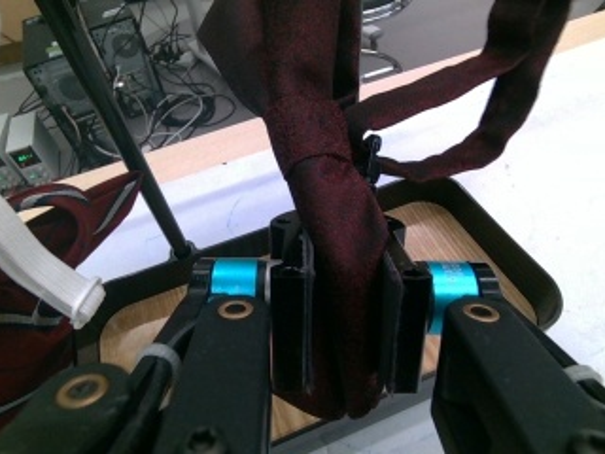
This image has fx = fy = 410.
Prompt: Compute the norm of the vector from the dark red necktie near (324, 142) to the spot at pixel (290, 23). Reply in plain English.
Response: Estimated: 24 mm.

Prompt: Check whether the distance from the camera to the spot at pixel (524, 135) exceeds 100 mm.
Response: Yep

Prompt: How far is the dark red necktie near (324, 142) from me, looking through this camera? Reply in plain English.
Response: Estimated at 80 mm.

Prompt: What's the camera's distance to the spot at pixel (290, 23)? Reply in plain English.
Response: The depth is 79 mm.

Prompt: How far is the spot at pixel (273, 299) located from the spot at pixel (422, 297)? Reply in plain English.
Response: Roughly 28 mm in a straight line.

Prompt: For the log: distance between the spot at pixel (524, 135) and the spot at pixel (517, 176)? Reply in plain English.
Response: Looks like 44 mm.

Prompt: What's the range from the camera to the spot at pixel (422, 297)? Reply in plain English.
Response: I'd estimate 76 mm.

